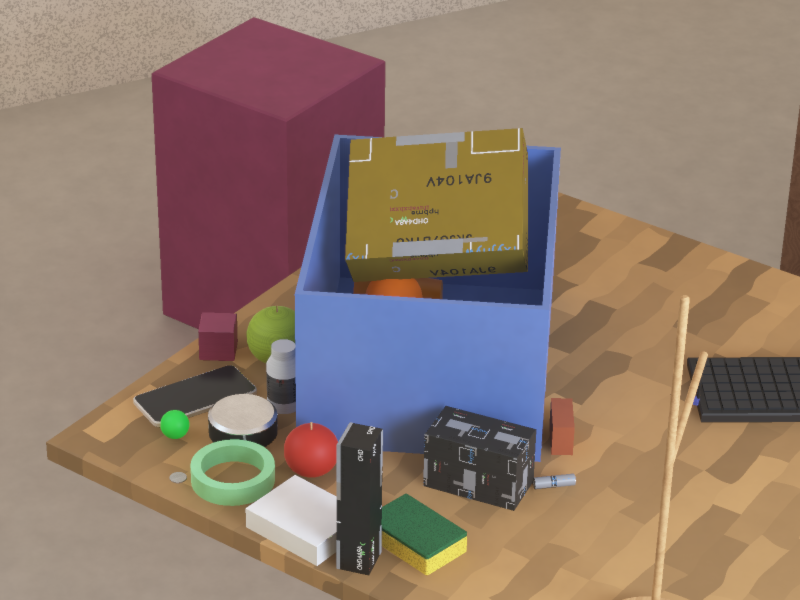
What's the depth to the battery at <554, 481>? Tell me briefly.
Around 2.74 m.
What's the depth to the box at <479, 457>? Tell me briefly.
Around 2.69 m.
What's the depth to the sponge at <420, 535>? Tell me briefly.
Around 2.62 m.
